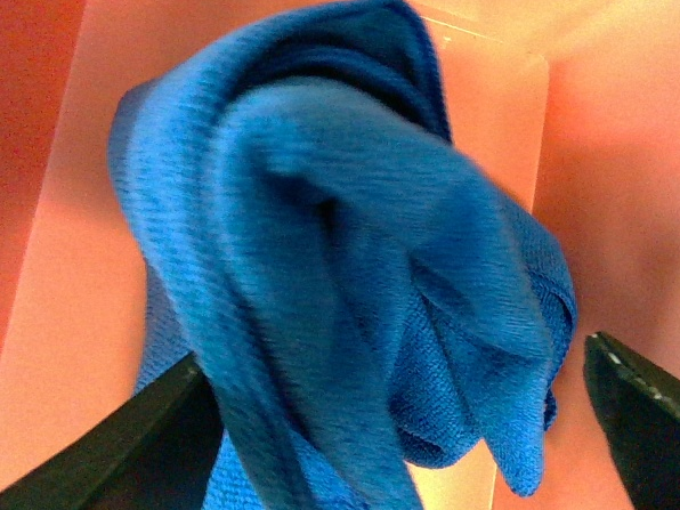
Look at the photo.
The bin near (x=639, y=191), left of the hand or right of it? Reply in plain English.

Right for the bin near (x=639, y=191).

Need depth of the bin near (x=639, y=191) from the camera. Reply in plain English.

I'd estimate 16.8 centimetres.

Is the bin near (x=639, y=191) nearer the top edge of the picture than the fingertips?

Yes.

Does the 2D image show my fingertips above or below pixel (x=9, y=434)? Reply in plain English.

The fingertips appear above pixel (x=9, y=434) in the 2D image.

